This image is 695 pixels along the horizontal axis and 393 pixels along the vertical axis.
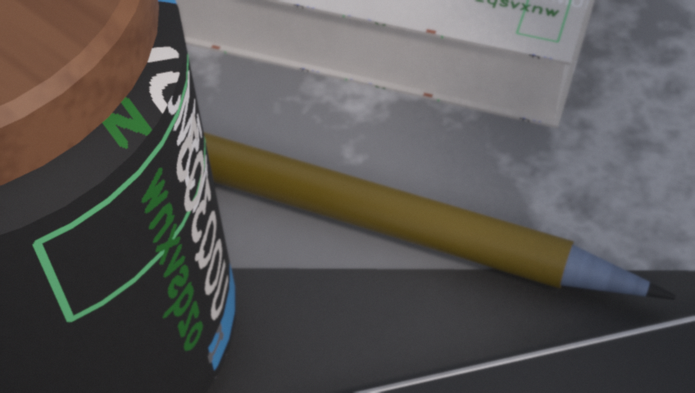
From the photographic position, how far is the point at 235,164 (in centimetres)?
27.6

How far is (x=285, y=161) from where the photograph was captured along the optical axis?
0.275 m

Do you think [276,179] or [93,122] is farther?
[276,179]

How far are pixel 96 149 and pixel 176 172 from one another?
0.023m

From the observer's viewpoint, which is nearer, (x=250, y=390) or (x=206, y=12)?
(x=250, y=390)

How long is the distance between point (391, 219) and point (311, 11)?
66mm

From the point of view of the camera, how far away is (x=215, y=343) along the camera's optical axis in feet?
0.777

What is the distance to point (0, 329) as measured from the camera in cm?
18.3

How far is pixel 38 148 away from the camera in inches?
6.33

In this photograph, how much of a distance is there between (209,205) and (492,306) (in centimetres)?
8.1

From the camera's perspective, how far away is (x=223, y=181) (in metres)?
0.279

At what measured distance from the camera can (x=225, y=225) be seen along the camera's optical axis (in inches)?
10.96

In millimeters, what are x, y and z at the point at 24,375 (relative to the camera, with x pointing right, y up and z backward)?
(-58, -32, -196)

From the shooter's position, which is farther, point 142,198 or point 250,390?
point 250,390

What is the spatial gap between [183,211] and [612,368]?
0.105 meters

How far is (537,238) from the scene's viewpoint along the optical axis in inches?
10.16

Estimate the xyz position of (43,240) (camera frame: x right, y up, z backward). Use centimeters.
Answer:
(-4.8, -0.7, -17.0)
